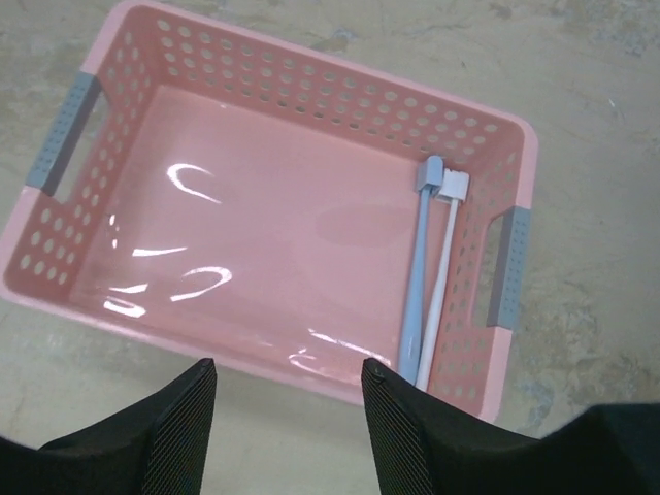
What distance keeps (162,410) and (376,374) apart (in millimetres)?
53

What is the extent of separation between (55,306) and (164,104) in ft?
0.635

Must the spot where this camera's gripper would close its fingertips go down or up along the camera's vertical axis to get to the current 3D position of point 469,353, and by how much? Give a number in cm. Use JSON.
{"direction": "down", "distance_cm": 2.9}

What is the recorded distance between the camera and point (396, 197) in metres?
0.371

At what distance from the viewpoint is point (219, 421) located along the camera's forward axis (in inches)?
12.09

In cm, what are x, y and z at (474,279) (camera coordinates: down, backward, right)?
(2.2, -31.4, 9.8)

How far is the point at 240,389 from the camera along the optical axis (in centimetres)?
31.5

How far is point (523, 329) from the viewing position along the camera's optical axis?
36.4 cm

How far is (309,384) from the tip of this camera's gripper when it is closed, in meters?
0.106

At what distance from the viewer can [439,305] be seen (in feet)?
1.127

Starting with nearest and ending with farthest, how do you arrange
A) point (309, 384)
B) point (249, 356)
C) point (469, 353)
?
1. point (309, 384)
2. point (469, 353)
3. point (249, 356)

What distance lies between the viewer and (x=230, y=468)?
0.986ft

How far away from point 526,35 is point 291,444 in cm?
42.3

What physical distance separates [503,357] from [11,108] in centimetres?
40.0

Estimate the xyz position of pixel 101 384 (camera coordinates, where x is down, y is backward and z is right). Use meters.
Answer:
(0.095, -0.299, -0.159)

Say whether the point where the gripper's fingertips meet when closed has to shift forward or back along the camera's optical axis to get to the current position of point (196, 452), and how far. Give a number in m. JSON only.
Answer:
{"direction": "back", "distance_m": 0.042}

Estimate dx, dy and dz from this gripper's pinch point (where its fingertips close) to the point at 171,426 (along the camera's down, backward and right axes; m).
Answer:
(-0.003, 0.061, -0.018)

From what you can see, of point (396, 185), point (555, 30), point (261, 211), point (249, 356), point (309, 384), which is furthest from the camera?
point (555, 30)

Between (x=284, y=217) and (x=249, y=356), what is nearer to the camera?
(x=249, y=356)

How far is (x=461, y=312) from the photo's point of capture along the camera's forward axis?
318mm

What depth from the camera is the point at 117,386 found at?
300 millimetres

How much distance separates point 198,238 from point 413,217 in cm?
17.1

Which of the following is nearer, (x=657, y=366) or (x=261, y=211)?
(x=261, y=211)

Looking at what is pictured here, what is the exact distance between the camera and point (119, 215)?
327 mm

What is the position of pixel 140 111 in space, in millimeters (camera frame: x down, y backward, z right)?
(-105, -336, -146)

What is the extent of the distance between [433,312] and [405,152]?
132mm

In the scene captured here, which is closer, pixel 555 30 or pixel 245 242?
pixel 245 242
